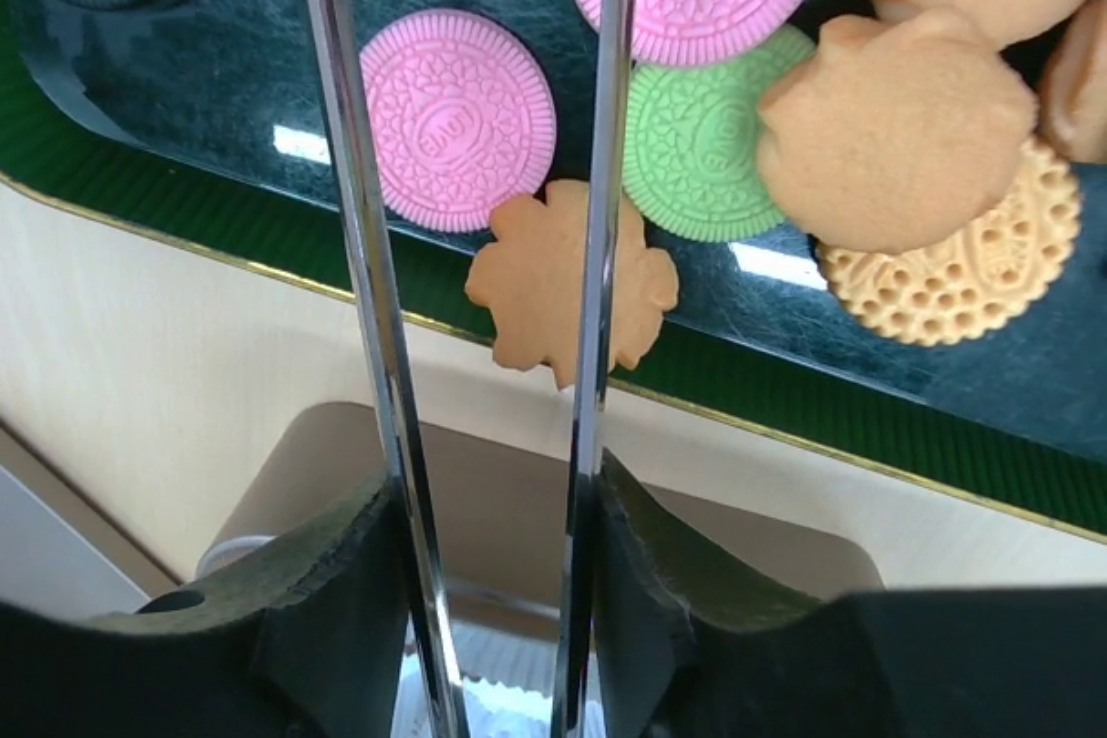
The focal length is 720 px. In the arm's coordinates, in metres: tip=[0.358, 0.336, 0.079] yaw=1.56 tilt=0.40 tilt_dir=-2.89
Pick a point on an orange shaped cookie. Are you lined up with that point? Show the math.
Orange shaped cookie: at (526, 276)
Spot straight below the gripper: (524, 366)
Gap right in the image ~ 0.004 m
Gap up in the image ~ 0.035 m
Image right, in the arm's axes = (cos(yaw), sin(yaw)) = (cos(1.56), sin(1.56)) = (0.011, 1.000)
Image up, in the arm's axes = (-sin(yaw), cos(yaw)) = (-1.000, 0.011)
Move = gap right * image right + gap up * image up = 0.004 * (0.011, 1.000) + 0.035 * (-1.000, 0.011) = (-0.035, 0.004) m
Goal = tip + move = (0.358, 0.336) + (-0.035, 0.004) = (0.323, 0.340) m
Length of the move = sqrt((-0.035)**2 + 0.004**2) = 0.035 m
Lined up (within 0.02 m)? 0.035 >= 0.02, so no
